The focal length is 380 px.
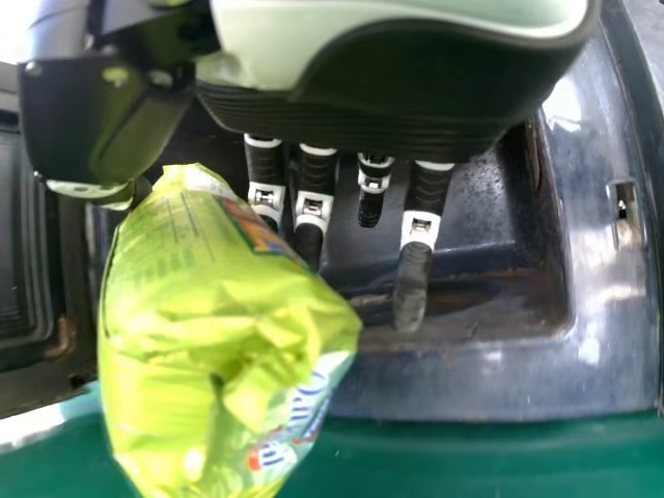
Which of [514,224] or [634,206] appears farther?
[514,224]

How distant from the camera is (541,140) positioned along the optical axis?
136 mm

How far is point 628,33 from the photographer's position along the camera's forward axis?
10.7 cm

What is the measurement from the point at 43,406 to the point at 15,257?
0.110m

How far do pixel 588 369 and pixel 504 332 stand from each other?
3.7cm

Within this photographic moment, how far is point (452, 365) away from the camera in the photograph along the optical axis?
0.471 feet

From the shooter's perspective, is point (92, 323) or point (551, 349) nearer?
point (551, 349)

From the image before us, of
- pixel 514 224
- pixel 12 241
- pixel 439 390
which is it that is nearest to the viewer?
pixel 439 390

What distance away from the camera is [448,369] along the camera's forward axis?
14.4 cm

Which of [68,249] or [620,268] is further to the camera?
[68,249]

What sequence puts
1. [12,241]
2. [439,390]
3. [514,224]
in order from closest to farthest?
[439,390] → [12,241] → [514,224]

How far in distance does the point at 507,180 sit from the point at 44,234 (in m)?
0.443

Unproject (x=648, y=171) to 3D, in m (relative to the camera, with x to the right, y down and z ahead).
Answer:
(0.106, -0.019, 0.107)

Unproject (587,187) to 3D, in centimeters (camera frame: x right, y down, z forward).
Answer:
(8.9, -1.4, 12.4)

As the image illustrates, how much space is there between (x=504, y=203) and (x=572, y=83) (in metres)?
0.288

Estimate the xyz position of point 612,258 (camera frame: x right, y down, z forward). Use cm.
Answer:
(9.7, 1.3, 11.8)

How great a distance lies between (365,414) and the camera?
0.158 meters

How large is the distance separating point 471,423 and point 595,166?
0.375ft

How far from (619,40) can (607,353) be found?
118 millimetres

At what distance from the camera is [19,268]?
0.215m

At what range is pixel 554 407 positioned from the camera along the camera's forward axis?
123 mm

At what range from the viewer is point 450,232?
0.425 metres

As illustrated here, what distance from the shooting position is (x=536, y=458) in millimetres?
118
